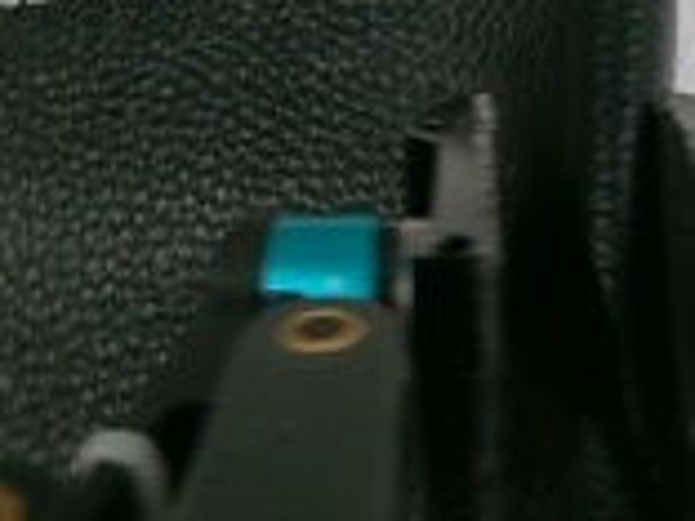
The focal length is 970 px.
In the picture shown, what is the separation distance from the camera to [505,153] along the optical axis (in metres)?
0.10

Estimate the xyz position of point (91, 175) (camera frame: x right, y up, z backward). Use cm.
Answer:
(-3.3, 1.1, -13.3)

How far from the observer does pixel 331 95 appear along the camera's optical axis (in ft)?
0.41

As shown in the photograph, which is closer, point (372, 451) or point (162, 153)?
point (372, 451)

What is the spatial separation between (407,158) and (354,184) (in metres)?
0.01

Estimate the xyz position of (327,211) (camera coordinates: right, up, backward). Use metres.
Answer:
(-0.002, 0.006, -0.111)

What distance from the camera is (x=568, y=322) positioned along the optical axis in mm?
94

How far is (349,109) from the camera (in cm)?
11.7

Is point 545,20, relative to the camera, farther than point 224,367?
Yes

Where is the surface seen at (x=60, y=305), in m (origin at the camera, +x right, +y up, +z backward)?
(-0.035, -0.005, -0.127)

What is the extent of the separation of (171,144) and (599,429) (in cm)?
6.8

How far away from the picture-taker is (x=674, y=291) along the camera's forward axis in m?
0.09

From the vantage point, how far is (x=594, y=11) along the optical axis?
10.5 cm

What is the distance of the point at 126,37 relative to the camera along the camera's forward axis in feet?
0.46

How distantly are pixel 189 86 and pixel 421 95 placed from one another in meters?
0.04

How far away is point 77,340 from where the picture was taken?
122 mm

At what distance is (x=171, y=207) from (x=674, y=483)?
70 mm

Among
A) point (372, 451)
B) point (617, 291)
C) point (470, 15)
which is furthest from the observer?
point (470, 15)

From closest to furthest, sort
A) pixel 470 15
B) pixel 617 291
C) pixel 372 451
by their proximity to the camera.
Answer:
pixel 372 451
pixel 617 291
pixel 470 15

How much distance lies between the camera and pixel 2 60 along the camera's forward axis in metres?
0.14

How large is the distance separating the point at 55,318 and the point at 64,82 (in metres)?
0.04
